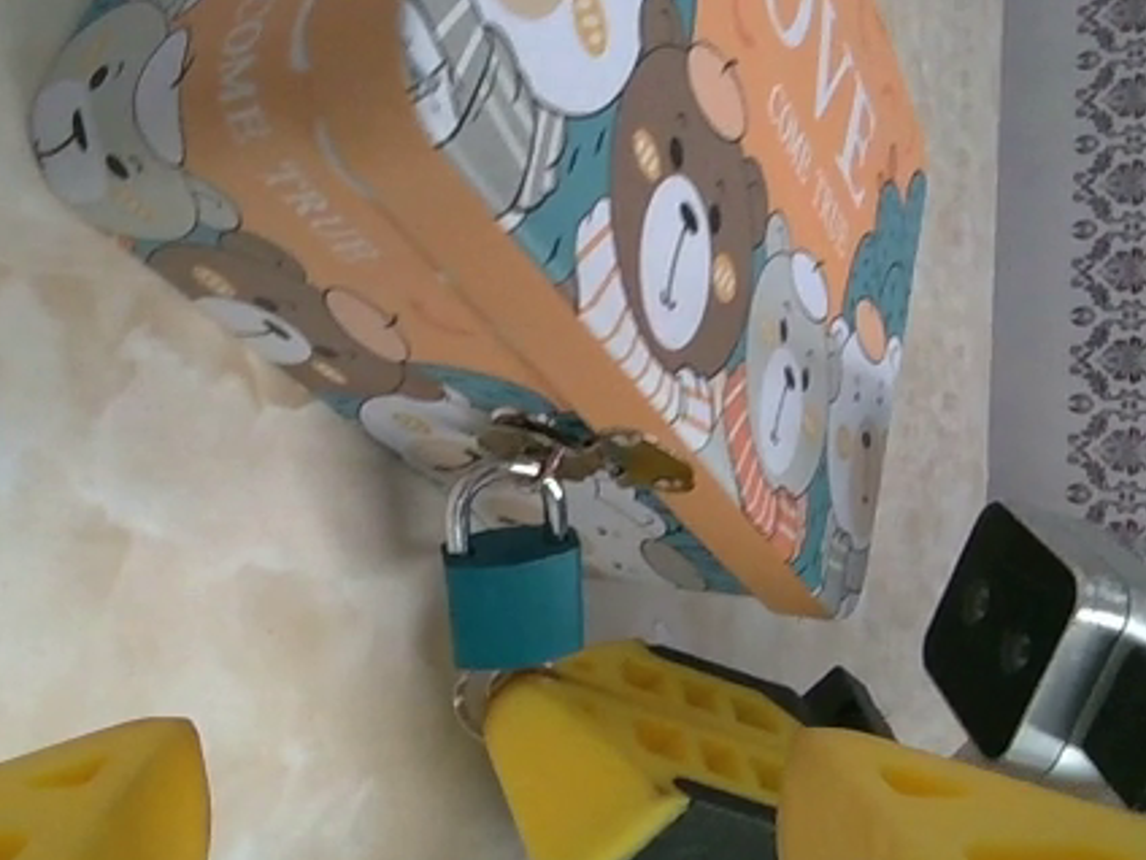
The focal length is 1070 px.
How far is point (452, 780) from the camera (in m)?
0.232
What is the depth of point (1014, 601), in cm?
20.4
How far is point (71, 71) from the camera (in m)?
0.147
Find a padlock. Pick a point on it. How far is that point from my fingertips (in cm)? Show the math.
Where the fingertips would meet: pixel (494, 778), depth ≈ 9.4 cm
Padlock: pixel (517, 612), depth ≈ 18.8 cm
Ahead = object depth − fingertip depth = 18.8 − 9.4 = 9.4 cm
Right of the fingertips ≈ 0.5 cm
Down from the fingertips ≈ 0.5 cm
Distance = √(ahead² + right² + down²) = √(9.4² + 0.5² + 0.5²) = 9.4 cm
